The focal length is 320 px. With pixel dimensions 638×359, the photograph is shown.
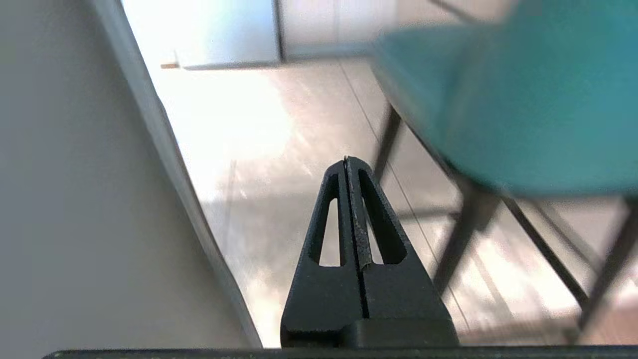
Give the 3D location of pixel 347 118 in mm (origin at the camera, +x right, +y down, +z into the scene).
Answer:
(129, -294, 1548)

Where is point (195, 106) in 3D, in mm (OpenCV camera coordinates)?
(-650, -379, 1658)

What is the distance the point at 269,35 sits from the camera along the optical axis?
6.334 ft

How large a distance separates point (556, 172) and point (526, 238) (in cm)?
83.2

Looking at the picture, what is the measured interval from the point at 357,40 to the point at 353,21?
0.390 feet

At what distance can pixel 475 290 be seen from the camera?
0.861m

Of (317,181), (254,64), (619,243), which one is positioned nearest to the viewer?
(619,243)

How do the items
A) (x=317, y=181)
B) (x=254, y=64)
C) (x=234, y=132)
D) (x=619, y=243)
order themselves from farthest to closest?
1. (x=254, y=64)
2. (x=234, y=132)
3. (x=317, y=181)
4. (x=619, y=243)

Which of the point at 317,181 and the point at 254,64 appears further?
the point at 254,64

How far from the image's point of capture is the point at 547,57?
234 mm

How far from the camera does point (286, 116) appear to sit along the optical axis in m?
1.567

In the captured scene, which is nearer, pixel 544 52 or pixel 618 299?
pixel 544 52

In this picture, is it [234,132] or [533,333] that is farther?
[234,132]

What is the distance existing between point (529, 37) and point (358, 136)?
1.200 metres

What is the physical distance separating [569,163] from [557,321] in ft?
2.374

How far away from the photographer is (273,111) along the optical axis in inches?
63.13

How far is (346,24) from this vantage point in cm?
205.1

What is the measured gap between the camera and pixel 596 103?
0.244 m

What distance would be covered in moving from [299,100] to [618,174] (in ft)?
4.918

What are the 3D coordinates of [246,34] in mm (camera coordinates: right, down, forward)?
(-444, -874, 1911)

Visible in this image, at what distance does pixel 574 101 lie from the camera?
246mm

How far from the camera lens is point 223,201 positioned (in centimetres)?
112.2

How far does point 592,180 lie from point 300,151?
1.098m
